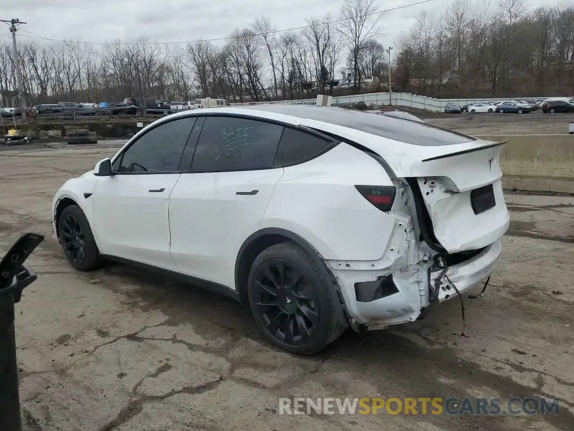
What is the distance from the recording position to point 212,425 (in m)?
2.66

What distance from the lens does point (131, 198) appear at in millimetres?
4375

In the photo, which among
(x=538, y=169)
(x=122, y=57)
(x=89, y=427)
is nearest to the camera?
(x=89, y=427)

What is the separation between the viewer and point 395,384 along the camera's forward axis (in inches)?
118

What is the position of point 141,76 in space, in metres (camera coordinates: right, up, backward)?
(-22.91, 21.85, -76.25)

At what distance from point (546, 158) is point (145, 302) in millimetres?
7653

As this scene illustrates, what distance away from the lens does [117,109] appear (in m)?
47.4

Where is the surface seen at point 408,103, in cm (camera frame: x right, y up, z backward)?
(1728, 1594, -6875)

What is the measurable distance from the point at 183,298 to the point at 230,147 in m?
1.61

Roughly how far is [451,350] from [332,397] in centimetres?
103

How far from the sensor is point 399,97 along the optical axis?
69.6 metres

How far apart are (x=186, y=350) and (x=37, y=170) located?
15.0 meters

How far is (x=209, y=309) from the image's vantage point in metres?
4.28

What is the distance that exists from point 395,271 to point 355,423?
0.88 metres

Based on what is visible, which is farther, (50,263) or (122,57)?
(122,57)

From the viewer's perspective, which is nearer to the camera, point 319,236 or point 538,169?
point 319,236

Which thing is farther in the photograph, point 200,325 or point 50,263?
point 50,263

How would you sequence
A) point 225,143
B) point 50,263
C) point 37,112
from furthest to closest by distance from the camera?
point 37,112 > point 50,263 > point 225,143

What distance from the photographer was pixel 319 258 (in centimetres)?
303

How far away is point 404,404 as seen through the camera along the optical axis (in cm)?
280

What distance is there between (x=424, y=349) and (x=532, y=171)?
690cm

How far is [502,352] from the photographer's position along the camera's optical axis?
3.35 metres

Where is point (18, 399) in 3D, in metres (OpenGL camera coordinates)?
(-1.26, -0.87, -2.28)
